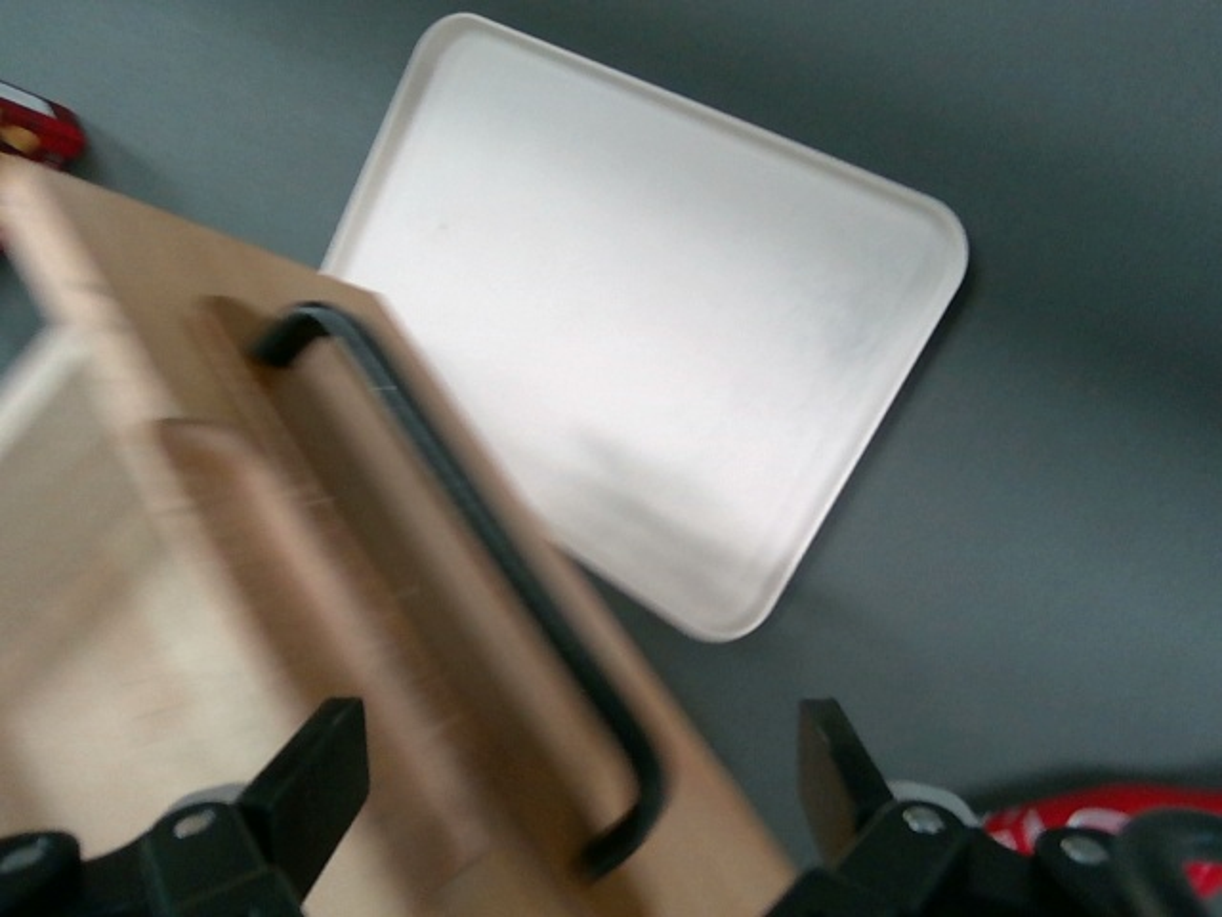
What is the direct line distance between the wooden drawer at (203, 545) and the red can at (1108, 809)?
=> Approx. 40.1 cm
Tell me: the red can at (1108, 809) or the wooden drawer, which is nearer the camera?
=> The wooden drawer
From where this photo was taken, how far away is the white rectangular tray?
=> Approx. 43.5 cm
